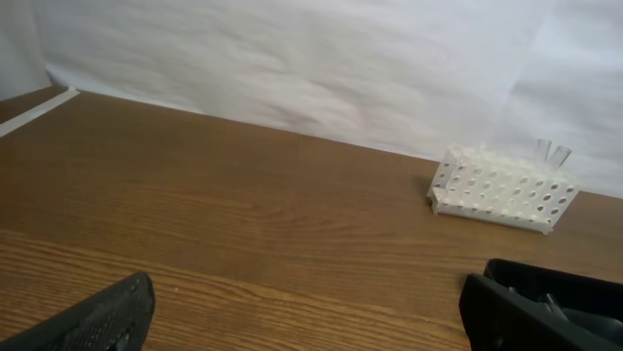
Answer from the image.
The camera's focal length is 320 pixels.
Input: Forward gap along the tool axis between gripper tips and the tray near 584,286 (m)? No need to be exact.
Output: About 0.20 metres
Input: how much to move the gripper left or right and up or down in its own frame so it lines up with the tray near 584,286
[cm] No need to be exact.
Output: Right by 29 centimetres; down by 18 centimetres
